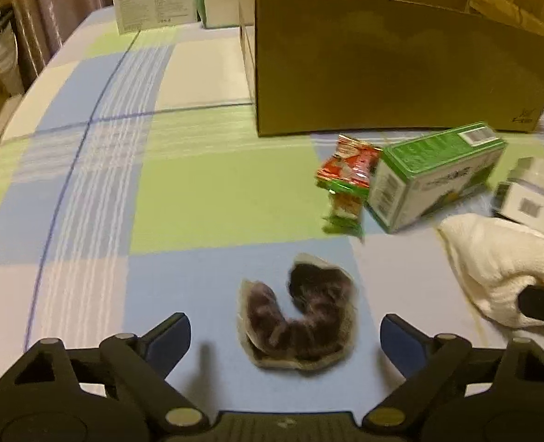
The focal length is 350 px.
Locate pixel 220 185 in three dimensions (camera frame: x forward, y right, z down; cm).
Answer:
(25.9, -3.9, -2.7)

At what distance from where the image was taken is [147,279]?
0.679 feet

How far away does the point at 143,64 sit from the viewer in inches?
15.30

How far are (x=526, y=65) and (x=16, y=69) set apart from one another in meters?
1.63

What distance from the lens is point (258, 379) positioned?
169 mm

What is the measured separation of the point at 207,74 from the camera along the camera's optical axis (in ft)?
1.20

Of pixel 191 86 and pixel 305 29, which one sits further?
pixel 191 86

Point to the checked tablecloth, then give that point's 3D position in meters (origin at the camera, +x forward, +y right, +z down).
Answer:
(77, 217), at (0.238, -0.150, -0.004)

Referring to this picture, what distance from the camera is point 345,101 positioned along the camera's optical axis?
274 mm

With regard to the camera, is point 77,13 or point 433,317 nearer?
point 433,317

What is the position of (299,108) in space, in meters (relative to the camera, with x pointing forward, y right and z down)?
(0.276, 0.022, -0.093)

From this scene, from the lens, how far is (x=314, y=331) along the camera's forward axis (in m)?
0.15

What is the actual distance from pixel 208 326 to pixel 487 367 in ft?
0.49

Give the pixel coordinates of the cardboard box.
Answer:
[396, 74]

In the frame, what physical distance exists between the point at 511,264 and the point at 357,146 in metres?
0.15

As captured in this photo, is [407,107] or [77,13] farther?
[77,13]

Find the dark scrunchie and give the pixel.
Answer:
[299, 316]

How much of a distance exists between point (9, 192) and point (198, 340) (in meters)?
0.24

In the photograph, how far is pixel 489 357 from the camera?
3.02 inches

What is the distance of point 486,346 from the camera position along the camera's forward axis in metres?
0.18
